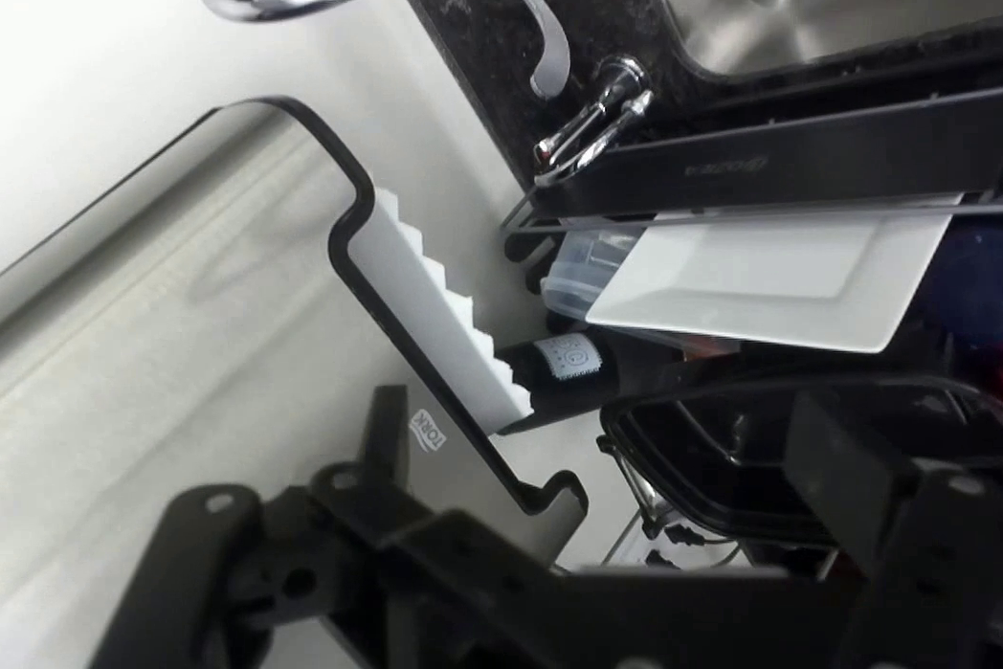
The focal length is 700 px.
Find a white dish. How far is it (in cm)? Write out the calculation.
Pixel: (798, 279)
Opposite edges: (606, 286), (918, 283)
Size in the image = √((918 − 606)² + (286 − 283)²) = 312 px
Physical size ≈ 18.2 cm
Depth = focal length × physical size ÷ size in the image = 700 × 18.2 ÷ 312 = 40.8 cm
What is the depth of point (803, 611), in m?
0.089
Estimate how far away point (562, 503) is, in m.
0.445
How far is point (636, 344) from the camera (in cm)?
64.2
